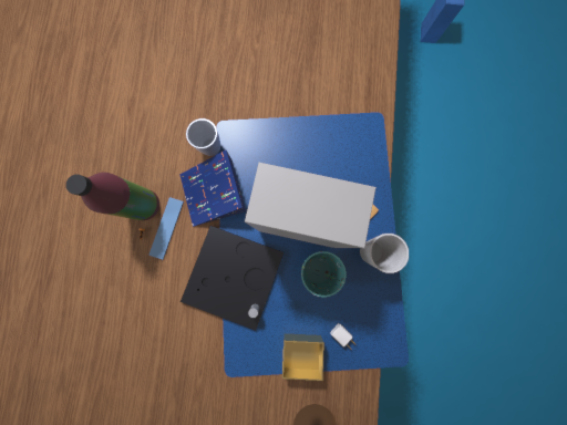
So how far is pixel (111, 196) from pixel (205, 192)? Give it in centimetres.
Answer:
Approx. 17.7 cm
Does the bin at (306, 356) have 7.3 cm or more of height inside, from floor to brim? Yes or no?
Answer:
No
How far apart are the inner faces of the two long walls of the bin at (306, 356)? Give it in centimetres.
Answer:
Approx. 6.4 cm
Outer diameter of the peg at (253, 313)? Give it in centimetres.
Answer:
Approx. 1.8 cm
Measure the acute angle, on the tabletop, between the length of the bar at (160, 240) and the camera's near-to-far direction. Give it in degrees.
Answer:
Approx. 16 deg
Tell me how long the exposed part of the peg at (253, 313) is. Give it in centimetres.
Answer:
Approx. 4.1 cm
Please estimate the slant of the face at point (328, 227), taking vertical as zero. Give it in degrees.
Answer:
Approx. 90 deg
